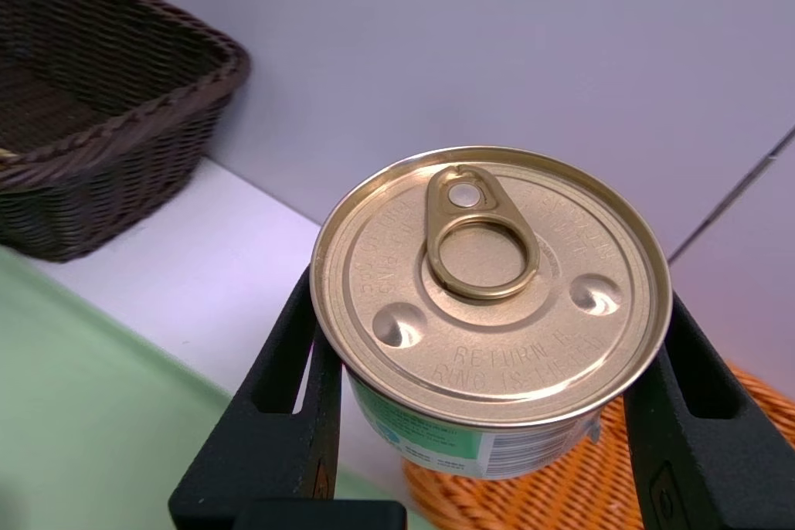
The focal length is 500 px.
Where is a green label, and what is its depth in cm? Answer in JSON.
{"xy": [445, 439], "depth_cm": 8.8}
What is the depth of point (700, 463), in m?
0.074
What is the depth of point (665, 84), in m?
0.252
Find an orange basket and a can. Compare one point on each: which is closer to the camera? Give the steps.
Orange basket: at (565, 507), depth ≈ 30.0 cm
Can: at (493, 294), depth ≈ 9.3 cm
Depths: 9.3 < 30.0
Closer: can
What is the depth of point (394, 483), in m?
0.285
